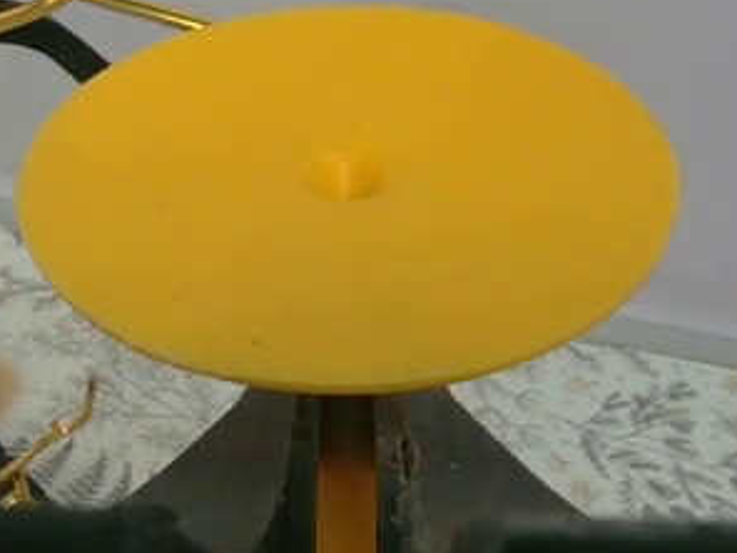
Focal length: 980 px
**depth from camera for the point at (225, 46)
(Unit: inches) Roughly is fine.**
The point at (225, 46) sits about 5 in away.

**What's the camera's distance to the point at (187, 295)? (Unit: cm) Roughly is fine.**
9 cm or so.

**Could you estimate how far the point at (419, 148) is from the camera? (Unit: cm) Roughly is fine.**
11 cm.

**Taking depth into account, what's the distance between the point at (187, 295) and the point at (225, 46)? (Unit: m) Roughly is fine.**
0.05 m or so.

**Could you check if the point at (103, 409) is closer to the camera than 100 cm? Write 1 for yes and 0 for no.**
1

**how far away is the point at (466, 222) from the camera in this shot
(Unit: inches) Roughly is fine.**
The depth is 4 in.

